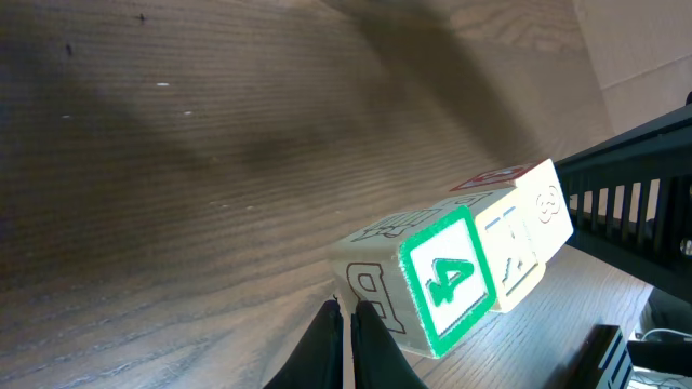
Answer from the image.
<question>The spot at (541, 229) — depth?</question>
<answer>0.116 meters.</answer>
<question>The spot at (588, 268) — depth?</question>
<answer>0.480 meters.</answer>
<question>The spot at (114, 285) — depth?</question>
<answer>0.146 meters.</answer>
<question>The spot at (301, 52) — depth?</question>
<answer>0.235 meters.</answer>
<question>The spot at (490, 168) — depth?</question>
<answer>0.364 meters.</answer>
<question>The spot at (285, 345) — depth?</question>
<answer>0.188 meters.</answer>
